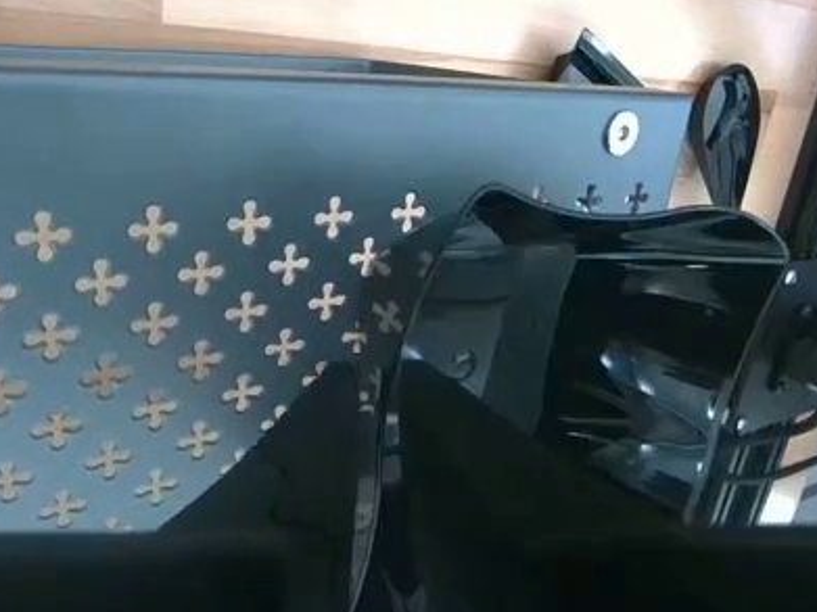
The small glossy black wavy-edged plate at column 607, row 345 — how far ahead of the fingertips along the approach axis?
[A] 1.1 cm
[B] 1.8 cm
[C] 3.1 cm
[C]
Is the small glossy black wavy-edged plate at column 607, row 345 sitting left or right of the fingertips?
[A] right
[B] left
[A]
